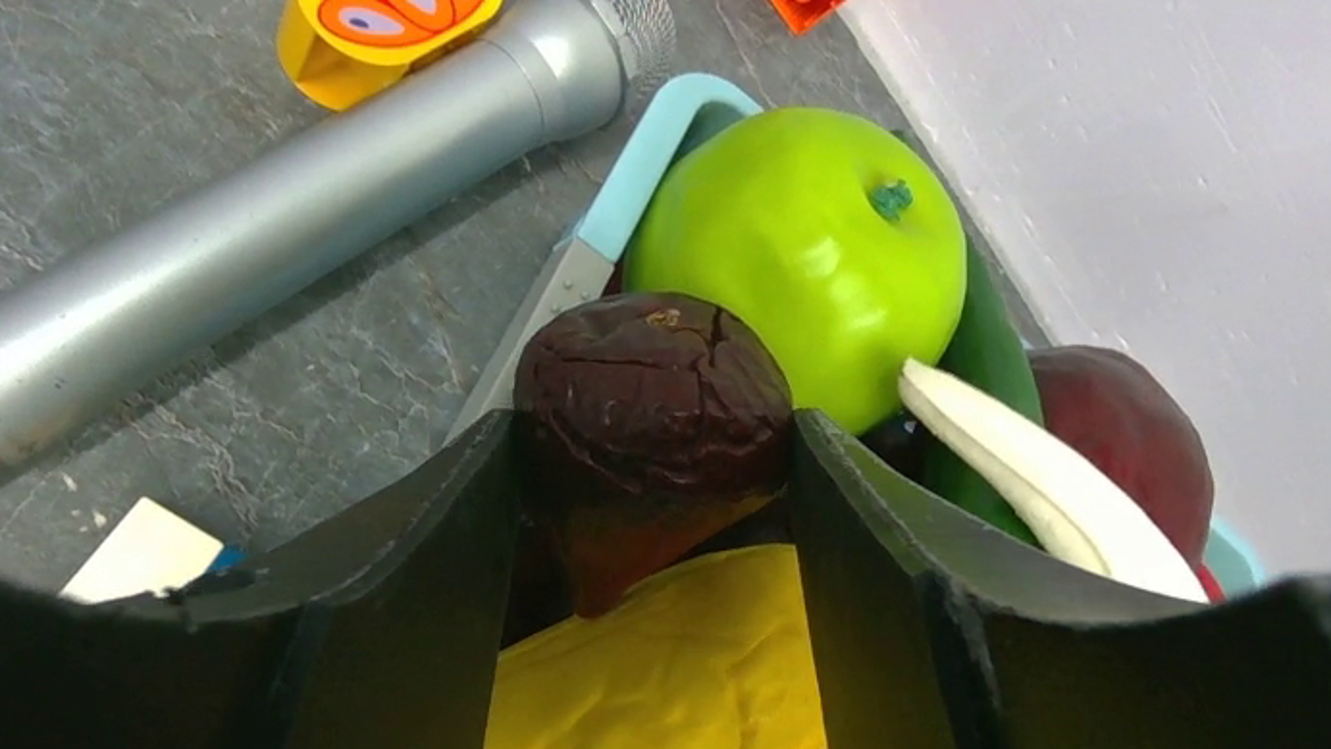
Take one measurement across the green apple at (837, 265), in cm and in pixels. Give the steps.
Physical size ≈ 7.1 cm
Endpoints: (681, 158), (946, 340)
Size in the image = sqrt((946 - 681)^2 + (340 - 158)^2) = 321 px
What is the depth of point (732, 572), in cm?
15.2
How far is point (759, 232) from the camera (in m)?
0.170
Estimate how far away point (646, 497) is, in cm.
13.1
